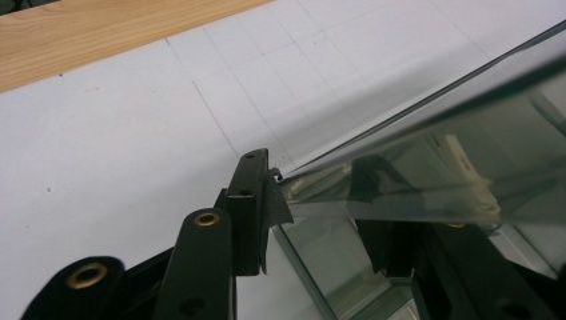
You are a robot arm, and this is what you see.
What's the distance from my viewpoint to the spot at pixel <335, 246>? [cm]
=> roughly 17.9 cm
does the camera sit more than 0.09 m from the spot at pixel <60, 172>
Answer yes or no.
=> yes
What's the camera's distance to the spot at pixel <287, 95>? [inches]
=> roughly 8.8 in
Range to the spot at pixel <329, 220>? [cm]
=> roughly 18.5 cm
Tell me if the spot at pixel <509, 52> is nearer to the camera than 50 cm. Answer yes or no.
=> yes
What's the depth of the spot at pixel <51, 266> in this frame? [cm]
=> roughly 16.0 cm
